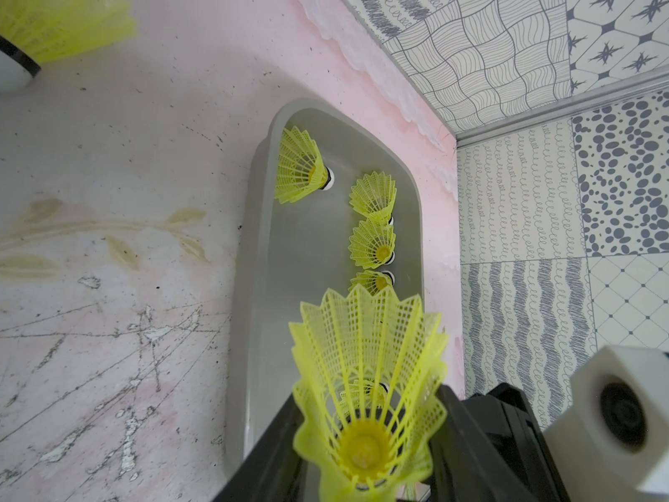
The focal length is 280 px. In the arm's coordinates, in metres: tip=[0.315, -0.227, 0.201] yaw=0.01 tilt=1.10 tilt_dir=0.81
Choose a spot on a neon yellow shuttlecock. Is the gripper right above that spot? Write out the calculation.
Neon yellow shuttlecock: pixel (367, 349)
Going straight down, the gripper lands at: (164, 357)
Offset right in the picture: about 0.013 m
Offset up in the picture: about 0.015 m
Picture right, in the arm's axes = (cos(yaw), sin(yaw)) = (cos(0.01), sin(0.01)) = (1.000, 0.010)
Picture up, in the arm's axes = (-sin(yaw), cos(yaw)) = (-0.010, 1.000)
Move = offset right * picture right + offset up * picture up = 0.013 * (1.000, 0.010) + 0.015 * (-0.010, 1.000) = (0.013, 0.015) m
Goal = tip + move = (0.315, -0.227) + (0.013, 0.015) = (0.328, -0.212) m
Length of the move = sqrt(0.013^2 + 0.015^2) = 0.01985 m
Lined up (within 0.02 m)? 0.01985 < 0.02, so yes
